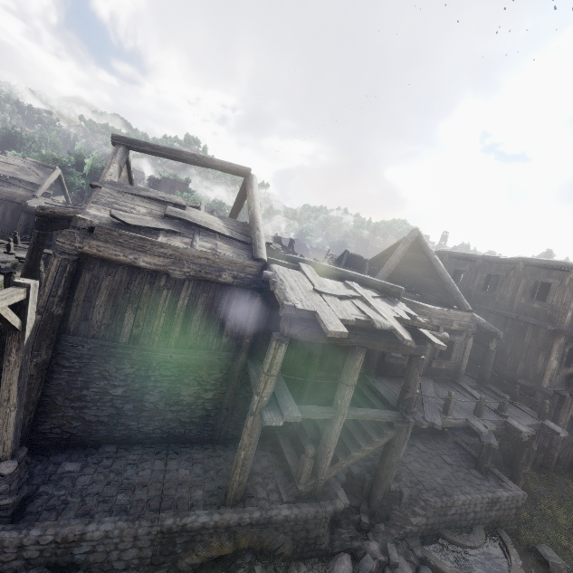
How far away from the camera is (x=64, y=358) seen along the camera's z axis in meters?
7.35

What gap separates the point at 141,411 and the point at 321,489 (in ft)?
18.1

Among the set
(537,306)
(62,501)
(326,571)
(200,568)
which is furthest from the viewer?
(537,306)

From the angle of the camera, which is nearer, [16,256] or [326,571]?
[326,571]

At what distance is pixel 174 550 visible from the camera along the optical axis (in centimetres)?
647

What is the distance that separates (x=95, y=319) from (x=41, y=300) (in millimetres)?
1170

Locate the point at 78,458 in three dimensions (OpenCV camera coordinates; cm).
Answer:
(-543, 448, 756)

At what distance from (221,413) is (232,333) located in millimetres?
2598

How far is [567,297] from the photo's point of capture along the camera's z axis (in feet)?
42.6

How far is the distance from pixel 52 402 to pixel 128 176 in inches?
339

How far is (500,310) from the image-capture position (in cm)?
1531

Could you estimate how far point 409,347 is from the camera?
8.18 m

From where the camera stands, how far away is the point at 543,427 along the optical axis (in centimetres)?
1124

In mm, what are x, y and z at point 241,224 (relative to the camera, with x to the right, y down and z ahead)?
(-1572, -2166, 10046)

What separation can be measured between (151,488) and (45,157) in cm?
3902

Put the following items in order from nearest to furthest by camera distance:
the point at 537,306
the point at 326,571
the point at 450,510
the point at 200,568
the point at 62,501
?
1. the point at 62,501
2. the point at 200,568
3. the point at 326,571
4. the point at 450,510
5. the point at 537,306

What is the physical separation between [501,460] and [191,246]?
16899 millimetres

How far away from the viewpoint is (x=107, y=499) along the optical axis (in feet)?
21.9

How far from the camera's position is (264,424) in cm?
658

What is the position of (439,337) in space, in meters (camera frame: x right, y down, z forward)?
(4.40, 1.46, 8.32)

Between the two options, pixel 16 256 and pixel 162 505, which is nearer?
pixel 162 505

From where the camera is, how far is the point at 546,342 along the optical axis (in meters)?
13.3

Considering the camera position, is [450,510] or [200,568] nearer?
[200,568]
